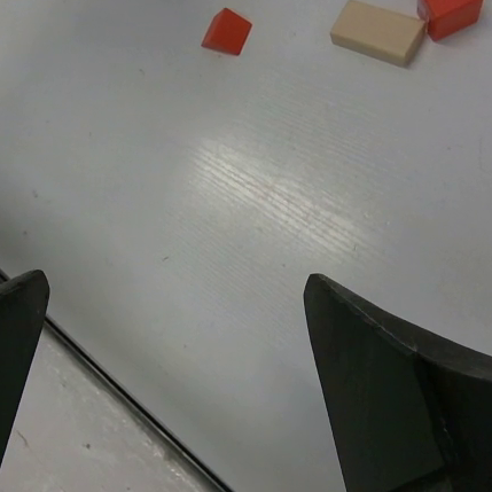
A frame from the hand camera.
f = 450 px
fingertips—the small red block at (226, 32) distance (cm)?
29.0cm.
You're trying to reach the red cube at (451, 0). Move left or right?
That's right.
is the tan bar at (377, 32) more right than the gripper fingers
Reply YES or NO.
YES
If I'm looking through this camera, how far away is the tan bar at (377, 32) (cm)?
31.5cm from the camera.
